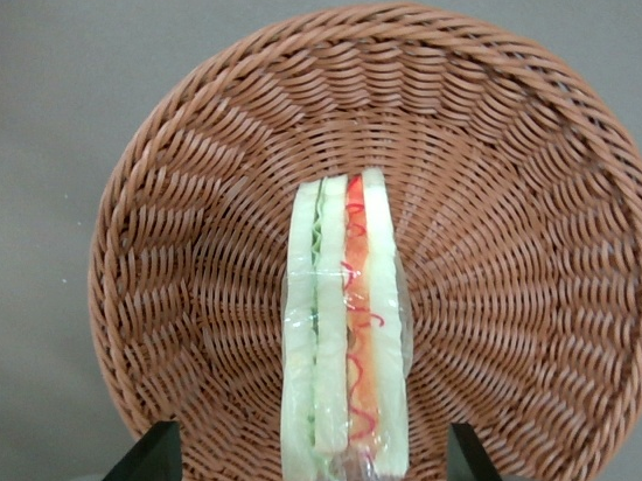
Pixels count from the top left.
how far ahead along the gripper direction is the sandwich near (344, 344)
[centimeters]
2.4cm

In the image seen by the wrist camera, must the arm shift upward or downward to aim at the basket near (535, 209)?
Up

In the gripper's own frame, what's the up/down move from the current aim to the sandwich near (344, 344) (centimeters)?
2.5cm up

The basket near (535, 209): left or right of the hand?
Right

Question for the scene: gripper goes 5.1cm ahead in its facing direction — is the basket near (535, 209) still beyond it?
Yep

